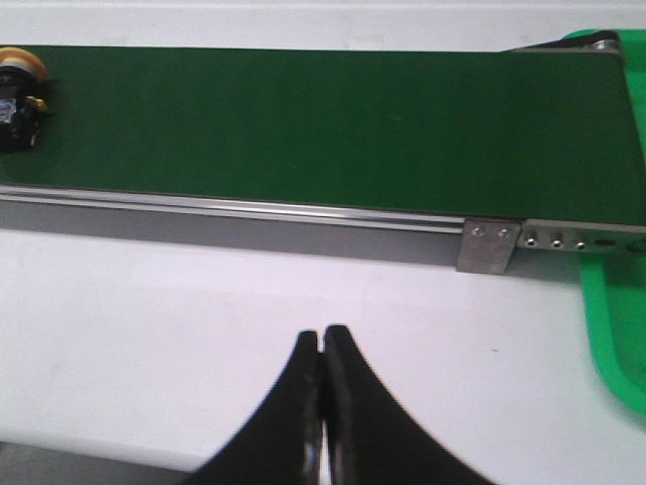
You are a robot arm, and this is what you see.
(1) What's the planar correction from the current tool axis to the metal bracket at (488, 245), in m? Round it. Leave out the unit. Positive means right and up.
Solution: 0.11, -0.05
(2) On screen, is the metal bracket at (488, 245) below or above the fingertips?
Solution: above
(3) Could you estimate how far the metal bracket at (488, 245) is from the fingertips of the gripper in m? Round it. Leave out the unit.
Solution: 0.24
